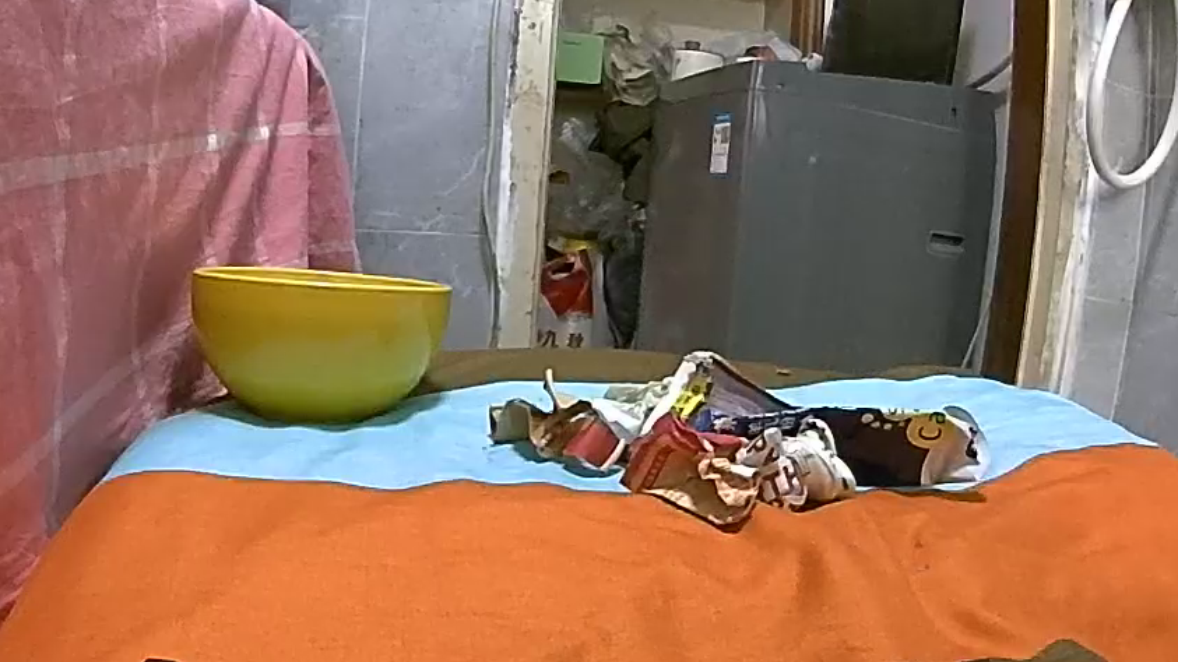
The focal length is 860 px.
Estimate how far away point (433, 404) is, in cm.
45.3
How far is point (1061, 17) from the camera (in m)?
0.924
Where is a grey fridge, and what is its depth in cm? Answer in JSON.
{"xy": [820, 214], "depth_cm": 131.8}
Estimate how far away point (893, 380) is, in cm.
52.0
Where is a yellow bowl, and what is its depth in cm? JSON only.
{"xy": [316, 347], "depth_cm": 38.6}
